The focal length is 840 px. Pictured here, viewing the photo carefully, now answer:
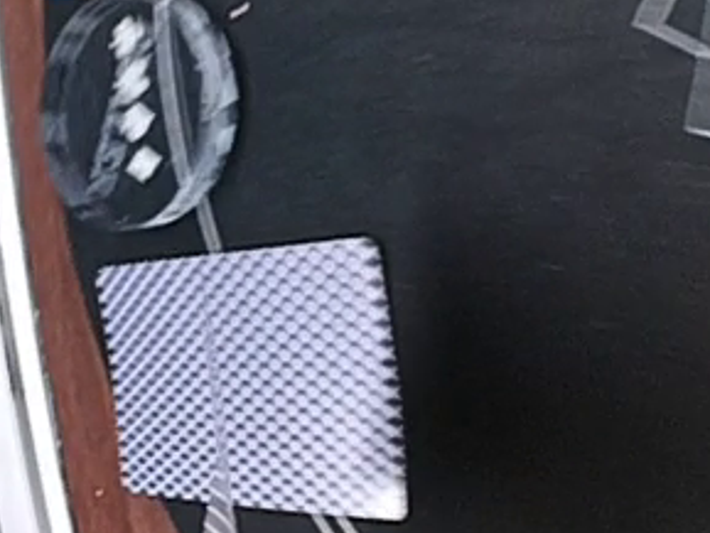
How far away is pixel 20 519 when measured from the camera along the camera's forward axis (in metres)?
0.252

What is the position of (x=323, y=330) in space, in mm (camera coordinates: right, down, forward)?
(-7, 14, 181)

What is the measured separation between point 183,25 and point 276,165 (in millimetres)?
42

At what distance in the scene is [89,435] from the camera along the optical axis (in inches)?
9.09

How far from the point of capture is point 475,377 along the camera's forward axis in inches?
6.54

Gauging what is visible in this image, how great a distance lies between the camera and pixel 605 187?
0.488 feet

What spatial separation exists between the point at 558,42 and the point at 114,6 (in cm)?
11.4

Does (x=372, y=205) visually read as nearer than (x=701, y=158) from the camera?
No

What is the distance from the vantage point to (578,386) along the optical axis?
6.11 inches

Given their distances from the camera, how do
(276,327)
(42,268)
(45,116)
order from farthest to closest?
(42,268)
(45,116)
(276,327)

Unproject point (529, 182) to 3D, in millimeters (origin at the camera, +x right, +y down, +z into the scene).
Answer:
(33, -16, 156)

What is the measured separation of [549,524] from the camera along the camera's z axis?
161mm

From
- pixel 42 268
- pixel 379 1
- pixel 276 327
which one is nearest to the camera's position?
pixel 379 1

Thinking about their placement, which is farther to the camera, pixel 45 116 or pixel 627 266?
pixel 45 116

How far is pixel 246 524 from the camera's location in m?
0.201

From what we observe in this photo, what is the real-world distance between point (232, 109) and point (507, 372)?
0.085 m

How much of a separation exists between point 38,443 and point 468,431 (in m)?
0.145

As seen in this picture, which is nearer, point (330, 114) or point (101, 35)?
point (330, 114)

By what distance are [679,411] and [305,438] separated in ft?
0.274

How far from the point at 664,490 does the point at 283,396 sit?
3.42 inches

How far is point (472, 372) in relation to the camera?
16.6cm

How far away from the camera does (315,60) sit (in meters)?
0.176

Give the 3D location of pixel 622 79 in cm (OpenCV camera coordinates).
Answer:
(4.9, -3.3, 14.5)
